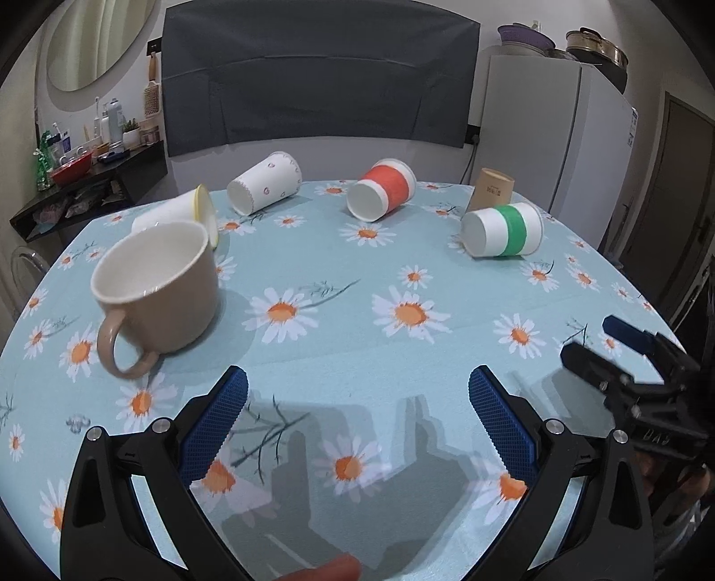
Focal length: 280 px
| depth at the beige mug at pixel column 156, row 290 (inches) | 4.9 |
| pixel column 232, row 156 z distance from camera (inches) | 32.2 |
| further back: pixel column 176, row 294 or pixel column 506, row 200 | pixel column 506, row 200 |
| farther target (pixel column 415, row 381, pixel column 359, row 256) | pixel column 359, row 256 |
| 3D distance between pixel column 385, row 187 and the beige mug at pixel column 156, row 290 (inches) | 11.0 |
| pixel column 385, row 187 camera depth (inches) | 12.8 |
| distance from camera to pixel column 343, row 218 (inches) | 13.9 |
